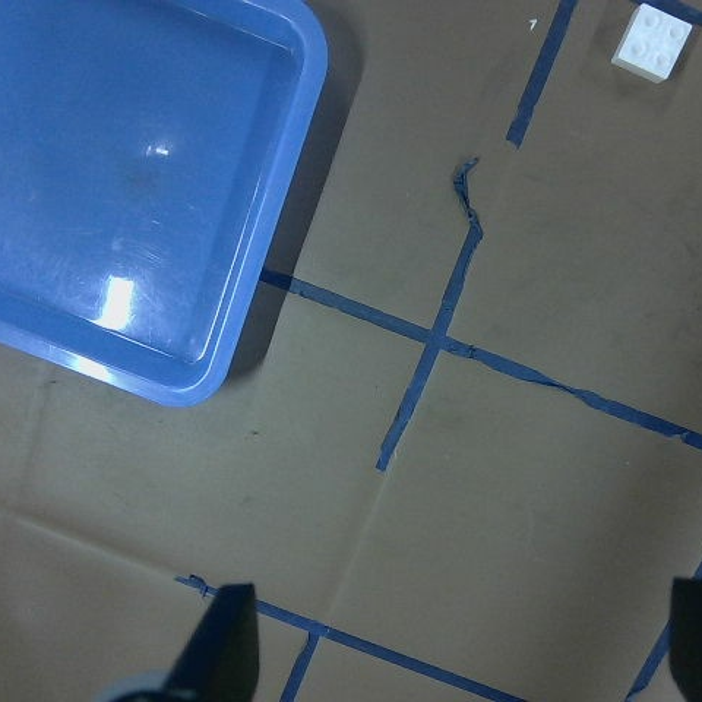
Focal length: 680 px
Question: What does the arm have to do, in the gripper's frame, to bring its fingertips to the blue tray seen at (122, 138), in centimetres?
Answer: left: 19.8 centimetres, up: 16.3 centimetres, forward: 29.7 centimetres

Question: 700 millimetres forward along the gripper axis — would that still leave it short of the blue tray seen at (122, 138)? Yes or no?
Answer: no

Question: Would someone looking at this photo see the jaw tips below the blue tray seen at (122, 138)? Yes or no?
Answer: yes

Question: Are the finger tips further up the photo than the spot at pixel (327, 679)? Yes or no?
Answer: yes

